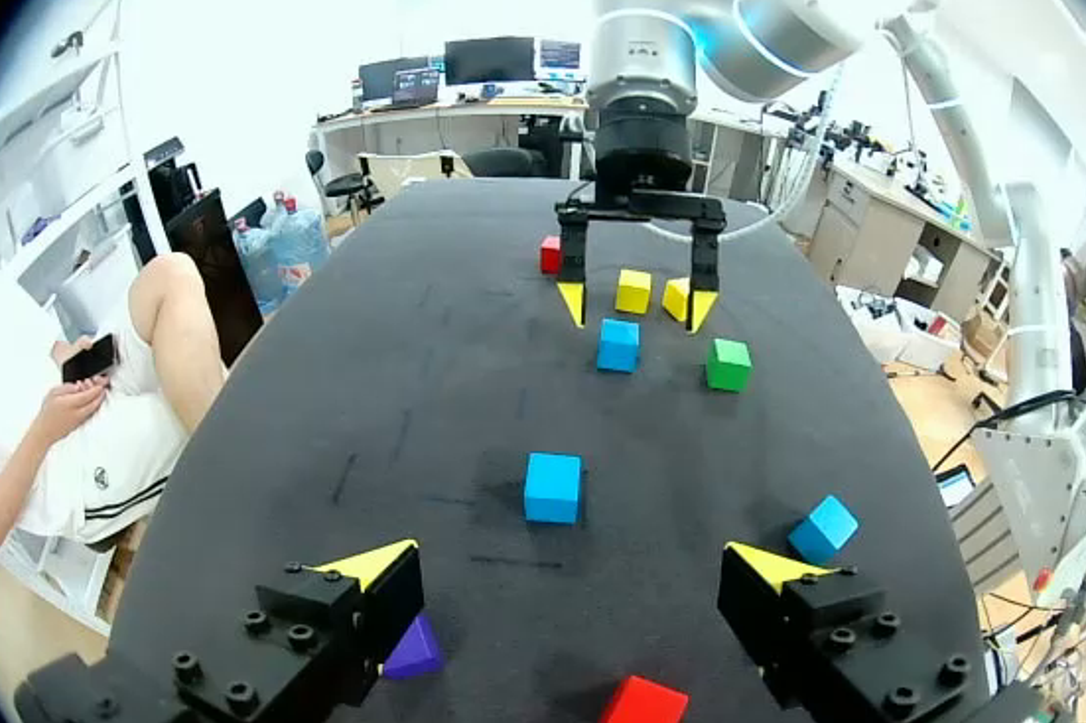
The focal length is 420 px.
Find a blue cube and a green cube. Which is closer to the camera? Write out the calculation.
Blue cube: at (552, 485), depth ≈ 23.0 cm
Green cube: at (732, 359), depth ≈ 31.4 cm
Comparison: 23.0 < 31.4
Answer: blue cube
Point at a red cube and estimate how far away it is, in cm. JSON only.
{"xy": [643, 712], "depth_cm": 14.6}
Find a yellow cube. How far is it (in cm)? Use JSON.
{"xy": [635, 284], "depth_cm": 38.1}
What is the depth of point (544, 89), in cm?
221.8
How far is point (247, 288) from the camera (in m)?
1.409
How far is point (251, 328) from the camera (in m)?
1.429
